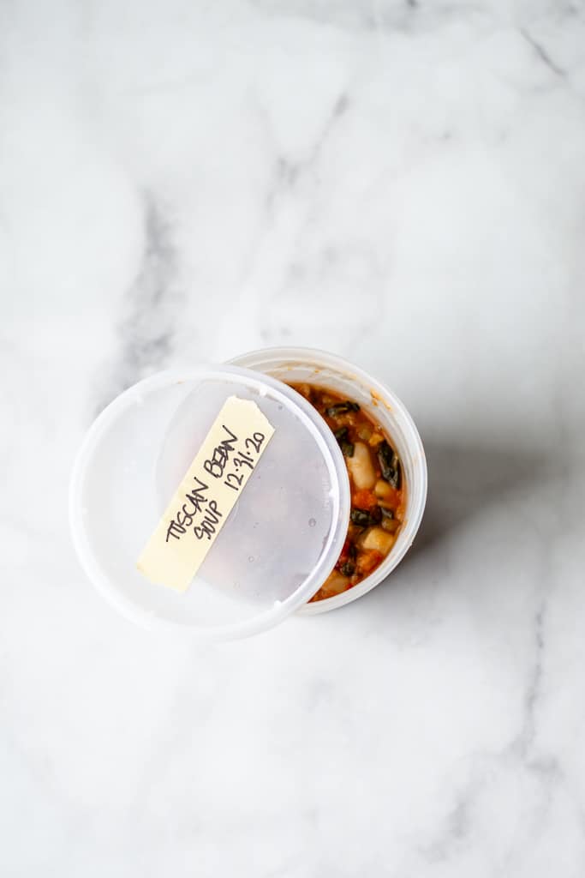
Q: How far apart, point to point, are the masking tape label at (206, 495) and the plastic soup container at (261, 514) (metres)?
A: 0.025m
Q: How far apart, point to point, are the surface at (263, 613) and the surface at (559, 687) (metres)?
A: 0.176m
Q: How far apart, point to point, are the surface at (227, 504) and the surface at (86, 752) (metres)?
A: 0.176m
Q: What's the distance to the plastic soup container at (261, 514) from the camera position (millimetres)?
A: 588mm
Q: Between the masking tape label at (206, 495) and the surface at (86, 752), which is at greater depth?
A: the surface at (86, 752)
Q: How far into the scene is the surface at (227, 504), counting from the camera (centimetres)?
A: 58.4cm
